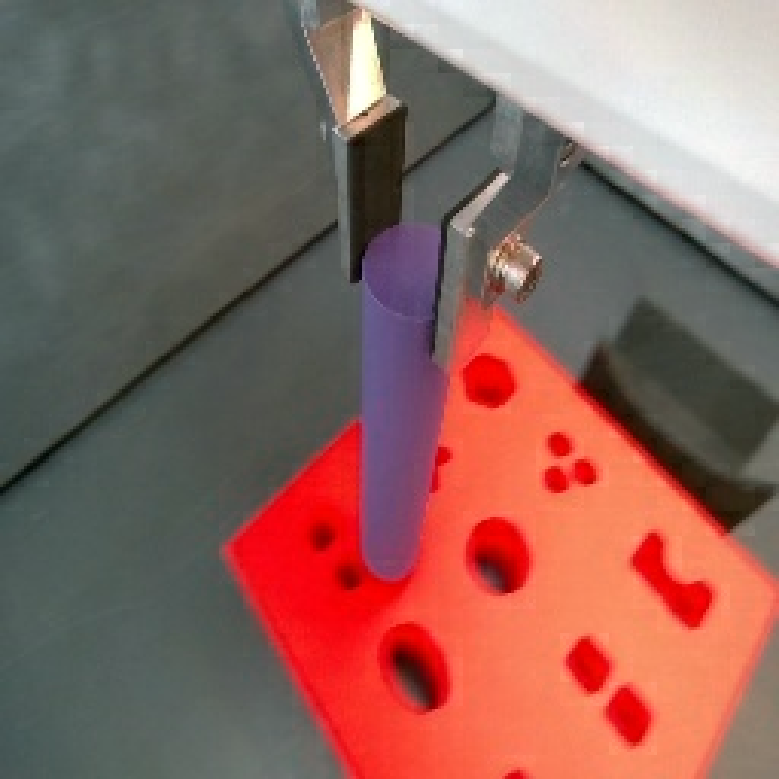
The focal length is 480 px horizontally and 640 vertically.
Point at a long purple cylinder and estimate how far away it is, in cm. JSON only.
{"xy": [403, 394], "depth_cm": 17.0}
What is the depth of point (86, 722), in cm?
27.6
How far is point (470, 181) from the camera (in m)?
0.502
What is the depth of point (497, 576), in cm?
30.8
